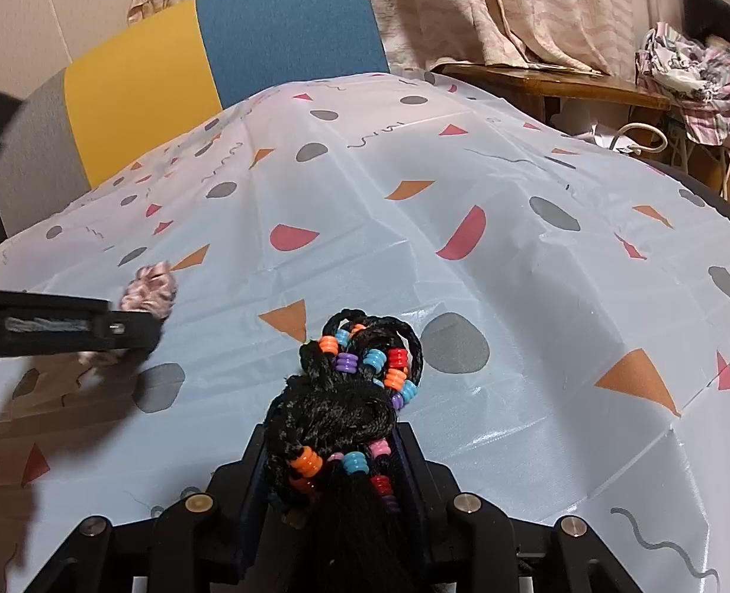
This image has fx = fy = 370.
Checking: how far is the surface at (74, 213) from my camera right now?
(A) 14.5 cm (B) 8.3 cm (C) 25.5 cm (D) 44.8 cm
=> D
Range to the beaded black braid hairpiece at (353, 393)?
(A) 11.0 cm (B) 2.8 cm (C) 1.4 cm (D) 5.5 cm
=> A
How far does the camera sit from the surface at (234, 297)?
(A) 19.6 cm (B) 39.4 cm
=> A
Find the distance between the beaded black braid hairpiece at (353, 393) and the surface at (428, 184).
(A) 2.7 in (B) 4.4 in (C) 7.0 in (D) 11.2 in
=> C
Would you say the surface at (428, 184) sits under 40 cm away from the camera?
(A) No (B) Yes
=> B
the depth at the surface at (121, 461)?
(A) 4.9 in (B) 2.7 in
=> A
